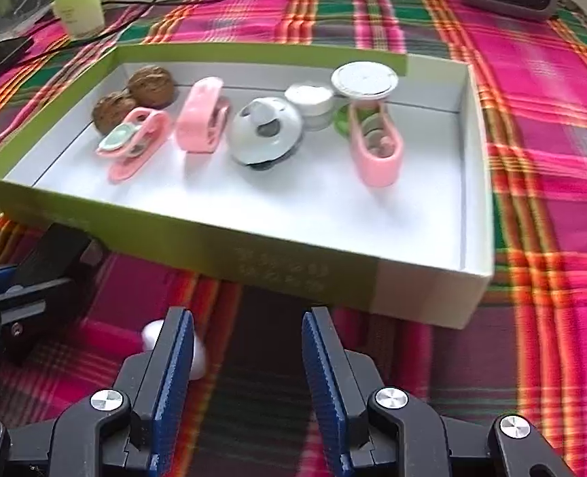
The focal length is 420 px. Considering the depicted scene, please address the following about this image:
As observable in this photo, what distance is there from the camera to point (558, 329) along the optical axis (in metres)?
0.144

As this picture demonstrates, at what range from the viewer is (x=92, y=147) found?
236 millimetres

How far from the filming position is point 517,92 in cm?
25.3

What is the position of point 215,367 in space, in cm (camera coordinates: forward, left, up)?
(14.7, 2.8, -4.8)

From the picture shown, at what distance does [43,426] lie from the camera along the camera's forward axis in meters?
0.070

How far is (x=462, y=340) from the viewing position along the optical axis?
0.484ft

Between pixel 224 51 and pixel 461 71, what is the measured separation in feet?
0.482

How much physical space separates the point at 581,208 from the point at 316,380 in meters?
0.176

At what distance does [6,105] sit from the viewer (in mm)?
299

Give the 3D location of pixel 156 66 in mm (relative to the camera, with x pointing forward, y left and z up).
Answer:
(245, 87, 112)

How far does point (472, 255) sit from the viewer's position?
0.512 feet

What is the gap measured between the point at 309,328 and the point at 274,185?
105 mm

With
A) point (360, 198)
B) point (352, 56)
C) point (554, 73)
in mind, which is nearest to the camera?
point (360, 198)

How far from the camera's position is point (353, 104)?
8.10 inches

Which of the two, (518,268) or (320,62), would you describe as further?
(320,62)

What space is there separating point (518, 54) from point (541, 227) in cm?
20.3

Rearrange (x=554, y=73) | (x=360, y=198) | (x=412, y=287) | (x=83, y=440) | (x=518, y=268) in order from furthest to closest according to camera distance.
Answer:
(x=554, y=73) > (x=360, y=198) > (x=518, y=268) > (x=412, y=287) > (x=83, y=440)

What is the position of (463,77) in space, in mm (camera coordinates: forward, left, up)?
(215, -100, 90)

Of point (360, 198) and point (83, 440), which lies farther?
point (360, 198)

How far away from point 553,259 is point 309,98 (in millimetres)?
150

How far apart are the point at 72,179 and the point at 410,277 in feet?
0.631

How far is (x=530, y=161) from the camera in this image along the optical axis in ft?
0.676
